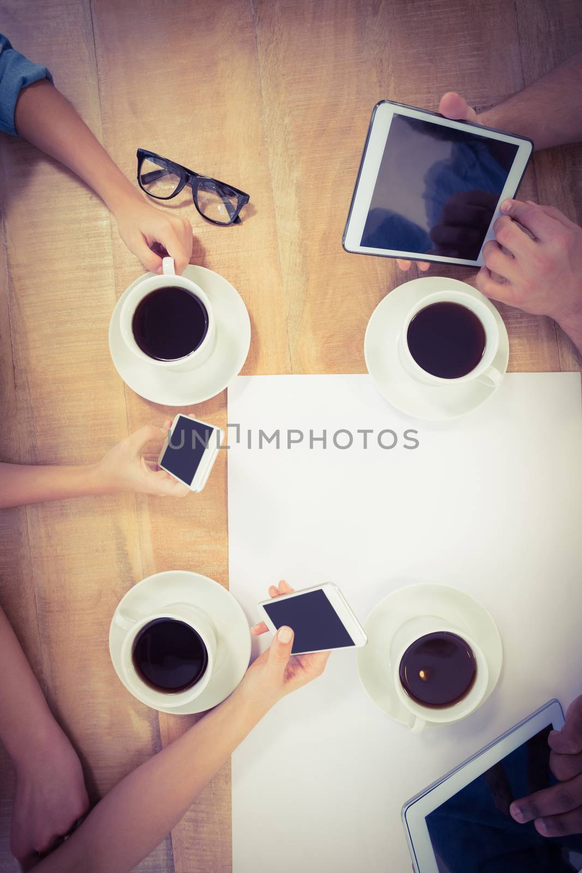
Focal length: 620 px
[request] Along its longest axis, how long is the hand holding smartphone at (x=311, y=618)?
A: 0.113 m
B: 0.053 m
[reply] A
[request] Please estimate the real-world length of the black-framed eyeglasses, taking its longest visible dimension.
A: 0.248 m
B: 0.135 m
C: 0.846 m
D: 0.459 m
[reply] B
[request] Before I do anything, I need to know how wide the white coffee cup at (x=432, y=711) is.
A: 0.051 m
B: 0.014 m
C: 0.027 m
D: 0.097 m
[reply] D
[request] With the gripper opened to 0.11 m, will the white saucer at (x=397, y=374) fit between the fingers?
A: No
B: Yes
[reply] A
